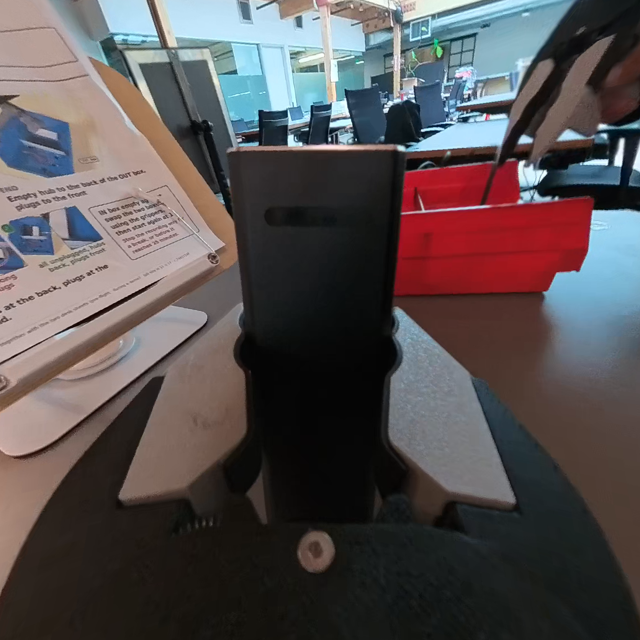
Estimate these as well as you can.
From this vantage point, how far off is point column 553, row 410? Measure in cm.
about 22.2cm
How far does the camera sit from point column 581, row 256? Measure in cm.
about 30.8cm
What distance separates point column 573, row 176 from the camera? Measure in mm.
about 1741mm
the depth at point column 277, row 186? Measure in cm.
about 8.4cm
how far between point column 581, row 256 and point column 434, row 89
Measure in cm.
about 350.7cm
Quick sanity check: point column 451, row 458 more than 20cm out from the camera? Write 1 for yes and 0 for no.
0
